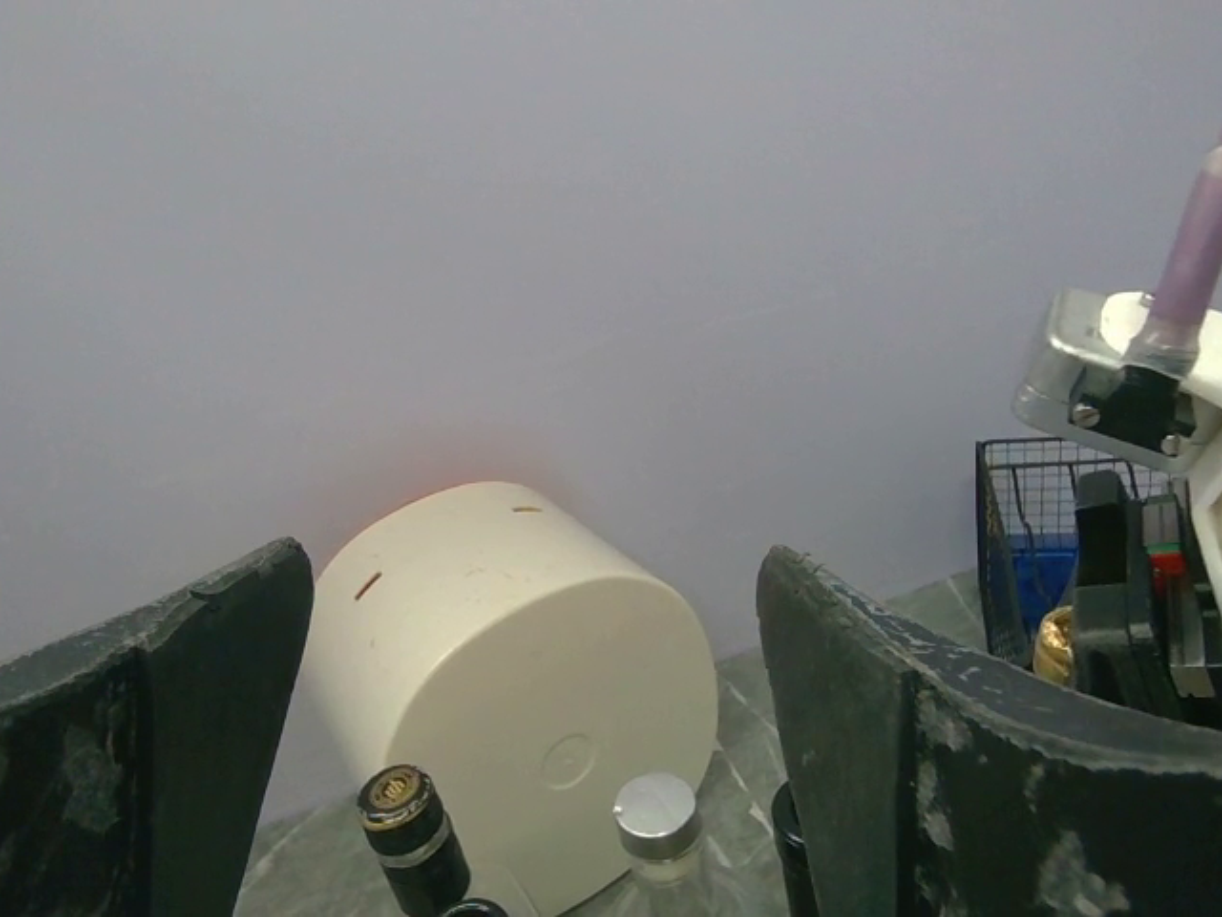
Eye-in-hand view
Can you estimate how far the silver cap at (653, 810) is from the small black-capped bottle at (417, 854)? About 9.1 centimetres
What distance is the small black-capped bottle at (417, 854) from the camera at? About 29.3 centimetres
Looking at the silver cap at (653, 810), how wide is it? About 3.0 centimetres
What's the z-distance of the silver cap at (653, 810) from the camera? About 31.9 centimetres
